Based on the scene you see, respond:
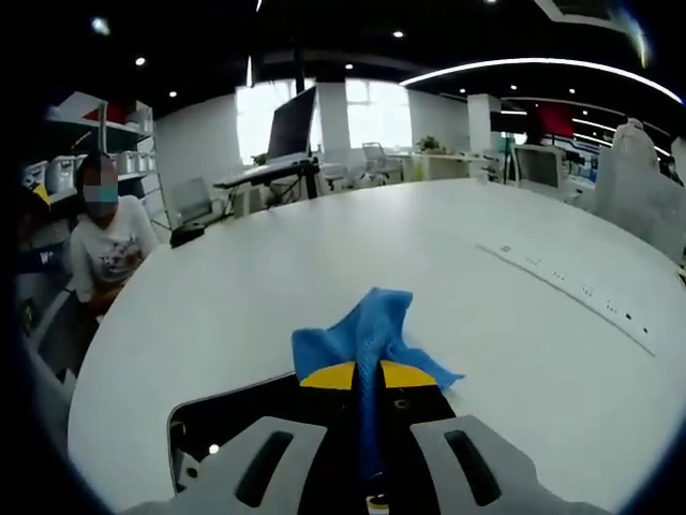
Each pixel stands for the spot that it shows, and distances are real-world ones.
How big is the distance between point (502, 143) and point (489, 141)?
2.074 meters

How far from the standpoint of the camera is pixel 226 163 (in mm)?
3430

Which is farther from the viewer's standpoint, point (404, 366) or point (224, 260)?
point (224, 260)

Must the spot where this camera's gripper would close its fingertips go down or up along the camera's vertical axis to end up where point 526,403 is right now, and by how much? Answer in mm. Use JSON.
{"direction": "down", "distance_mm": 29}

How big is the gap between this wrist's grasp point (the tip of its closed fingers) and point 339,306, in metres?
0.073

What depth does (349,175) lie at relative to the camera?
4.384 meters

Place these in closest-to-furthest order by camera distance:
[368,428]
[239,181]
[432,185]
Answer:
[368,428]
[239,181]
[432,185]

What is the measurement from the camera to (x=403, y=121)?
4.540 m

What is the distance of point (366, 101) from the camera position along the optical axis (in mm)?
4089

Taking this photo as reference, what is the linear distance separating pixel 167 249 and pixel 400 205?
0.559 meters

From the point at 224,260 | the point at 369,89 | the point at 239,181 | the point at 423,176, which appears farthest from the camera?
the point at 369,89

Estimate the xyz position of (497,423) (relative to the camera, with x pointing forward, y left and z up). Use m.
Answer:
(0.083, -0.077, -0.088)

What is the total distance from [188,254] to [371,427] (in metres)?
0.434

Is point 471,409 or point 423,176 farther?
point 423,176

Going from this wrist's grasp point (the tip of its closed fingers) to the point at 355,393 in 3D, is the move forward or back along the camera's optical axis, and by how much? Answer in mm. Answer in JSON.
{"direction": "back", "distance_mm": 42}

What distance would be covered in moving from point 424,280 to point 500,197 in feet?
1.622

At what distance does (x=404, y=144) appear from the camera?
4751 millimetres

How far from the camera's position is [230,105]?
3.017 metres

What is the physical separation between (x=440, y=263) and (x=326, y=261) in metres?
0.132

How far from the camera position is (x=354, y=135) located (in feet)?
14.124

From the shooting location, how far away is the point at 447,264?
0.239 metres

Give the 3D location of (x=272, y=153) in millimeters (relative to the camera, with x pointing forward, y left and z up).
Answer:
(755, 329, 424)

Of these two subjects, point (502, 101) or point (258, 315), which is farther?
point (502, 101)

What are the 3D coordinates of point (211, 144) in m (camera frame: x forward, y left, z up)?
(3.160, 2.761, 2.254)

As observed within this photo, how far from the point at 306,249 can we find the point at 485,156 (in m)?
4.210

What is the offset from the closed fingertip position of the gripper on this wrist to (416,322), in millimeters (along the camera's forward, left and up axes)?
(40, -34, 10)

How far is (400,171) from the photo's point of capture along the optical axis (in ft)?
13.405
